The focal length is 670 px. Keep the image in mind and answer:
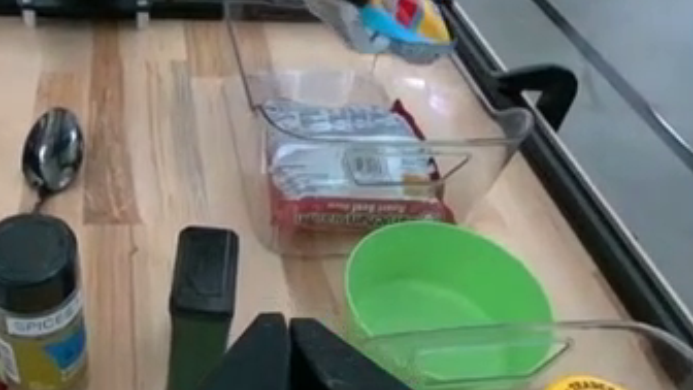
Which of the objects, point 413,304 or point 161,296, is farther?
point 413,304

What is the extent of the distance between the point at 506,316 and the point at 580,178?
6.93 inches

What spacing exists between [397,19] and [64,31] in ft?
1.115

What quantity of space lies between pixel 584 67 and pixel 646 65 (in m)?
0.284

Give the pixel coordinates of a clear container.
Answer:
(378,118)

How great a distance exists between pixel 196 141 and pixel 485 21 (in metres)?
2.575

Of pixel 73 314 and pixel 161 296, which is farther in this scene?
pixel 161 296

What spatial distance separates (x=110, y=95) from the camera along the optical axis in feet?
1.807

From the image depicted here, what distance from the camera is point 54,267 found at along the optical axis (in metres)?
0.273

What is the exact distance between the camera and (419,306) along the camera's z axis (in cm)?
44.0

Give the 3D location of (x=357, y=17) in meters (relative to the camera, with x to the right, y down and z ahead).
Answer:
(0.005, -0.115, 0.450)

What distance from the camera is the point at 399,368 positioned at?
358 mm

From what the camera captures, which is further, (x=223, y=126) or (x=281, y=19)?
(x=281, y=19)

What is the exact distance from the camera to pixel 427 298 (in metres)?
0.447

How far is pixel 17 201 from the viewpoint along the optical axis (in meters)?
0.436

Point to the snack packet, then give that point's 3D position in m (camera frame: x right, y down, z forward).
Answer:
(401, 7), at (0.033, -0.121, 0.453)

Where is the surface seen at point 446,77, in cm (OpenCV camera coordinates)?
(9.1, -11.1, 66.9)

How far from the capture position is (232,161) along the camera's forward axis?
0.517 metres

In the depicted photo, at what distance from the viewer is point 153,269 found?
16.50 inches
